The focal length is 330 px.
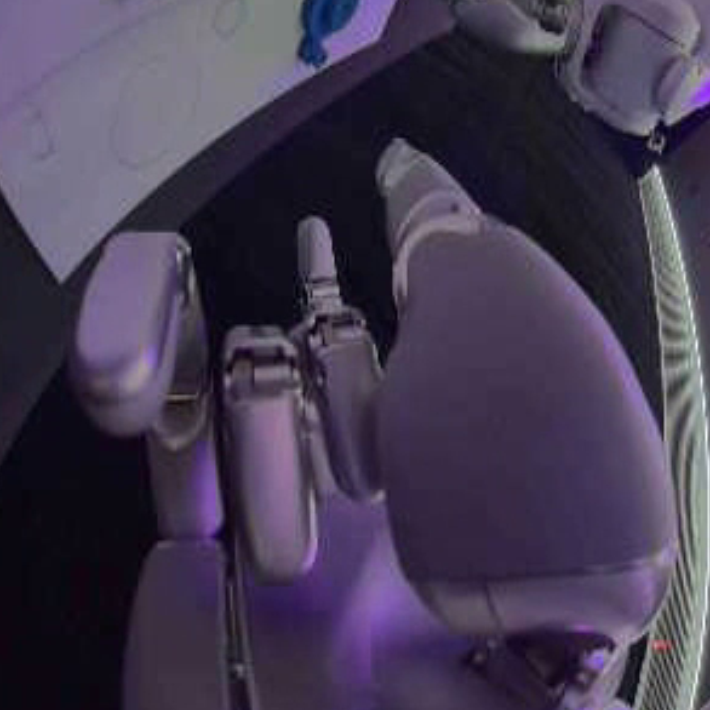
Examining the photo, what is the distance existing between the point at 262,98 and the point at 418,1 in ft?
0.958

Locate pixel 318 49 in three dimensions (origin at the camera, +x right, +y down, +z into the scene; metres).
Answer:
(-0.037, -0.200, 0.221)

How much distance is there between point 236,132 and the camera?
9.58 inches

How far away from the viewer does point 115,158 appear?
145mm

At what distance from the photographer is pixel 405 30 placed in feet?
1.254

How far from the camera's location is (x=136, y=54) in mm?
112

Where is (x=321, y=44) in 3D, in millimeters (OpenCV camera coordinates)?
(-35, -204, 221)

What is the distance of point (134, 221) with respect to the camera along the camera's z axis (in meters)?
0.200

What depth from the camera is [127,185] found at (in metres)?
0.167

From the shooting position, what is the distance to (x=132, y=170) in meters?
0.163

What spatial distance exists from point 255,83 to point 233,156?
0.069 meters

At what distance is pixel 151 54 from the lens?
119mm

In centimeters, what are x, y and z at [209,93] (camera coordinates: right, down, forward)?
(-10.2, -13.4, 17.7)

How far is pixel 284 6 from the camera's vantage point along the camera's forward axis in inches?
6.70
